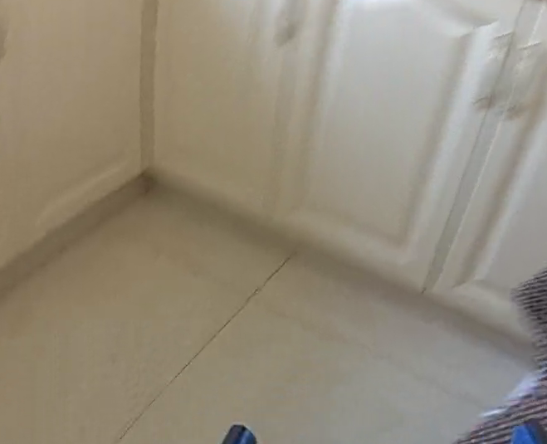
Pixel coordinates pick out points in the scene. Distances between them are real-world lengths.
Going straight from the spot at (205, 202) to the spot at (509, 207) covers 0.807 m.
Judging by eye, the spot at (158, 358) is 0.986 m from the camera.
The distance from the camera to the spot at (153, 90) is 1.241 m.
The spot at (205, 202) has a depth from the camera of 1.394 m.
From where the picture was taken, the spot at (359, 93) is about 0.945 m away.
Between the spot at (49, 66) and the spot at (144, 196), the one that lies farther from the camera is the spot at (144, 196).
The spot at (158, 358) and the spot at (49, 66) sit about 0.638 m from each other.
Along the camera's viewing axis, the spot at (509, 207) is 0.873 m out.
